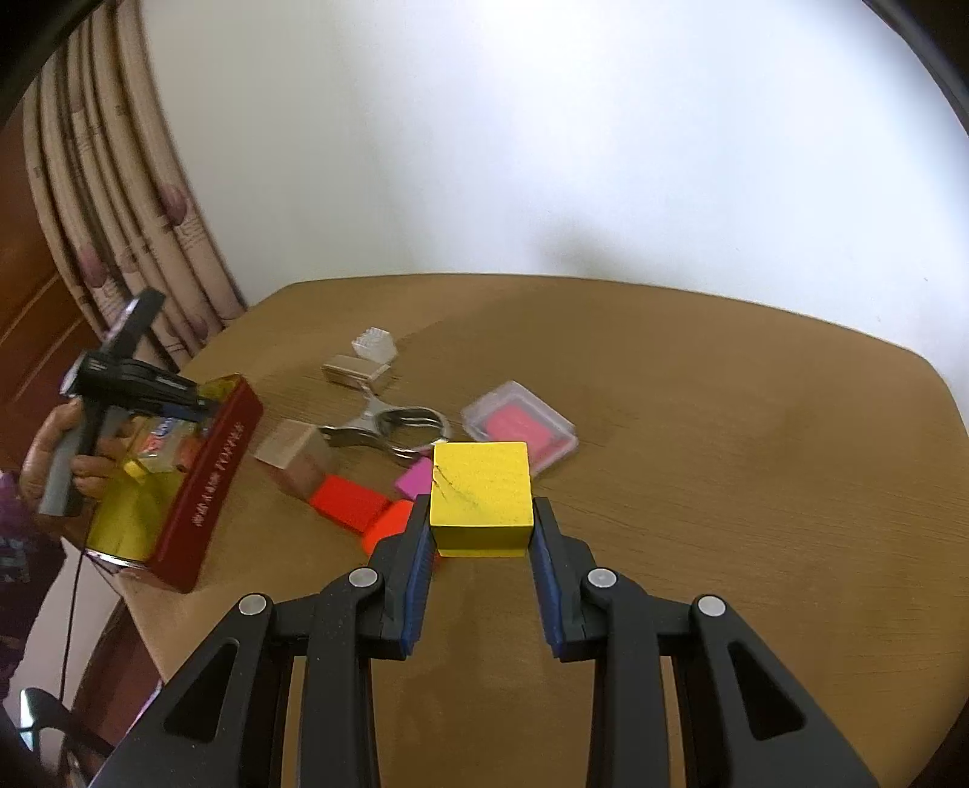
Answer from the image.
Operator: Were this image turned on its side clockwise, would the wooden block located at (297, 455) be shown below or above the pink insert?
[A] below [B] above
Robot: [B]
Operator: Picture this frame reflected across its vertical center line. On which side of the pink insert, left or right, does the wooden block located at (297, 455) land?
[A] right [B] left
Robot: [A]
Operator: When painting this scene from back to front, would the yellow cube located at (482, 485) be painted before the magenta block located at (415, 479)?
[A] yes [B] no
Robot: [B]
